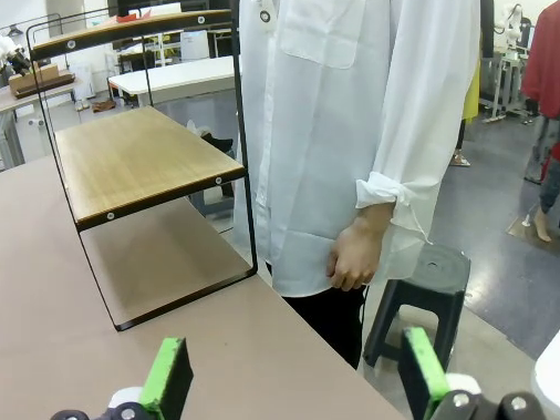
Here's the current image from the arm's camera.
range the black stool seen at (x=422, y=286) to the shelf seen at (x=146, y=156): 952 millimetres
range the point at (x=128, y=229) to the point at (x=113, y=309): 206 millimetres
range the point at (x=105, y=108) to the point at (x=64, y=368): 5593 millimetres
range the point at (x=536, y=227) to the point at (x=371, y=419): 2178 millimetres
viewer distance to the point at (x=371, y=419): 350 millimetres
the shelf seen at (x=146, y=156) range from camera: 522 millimetres
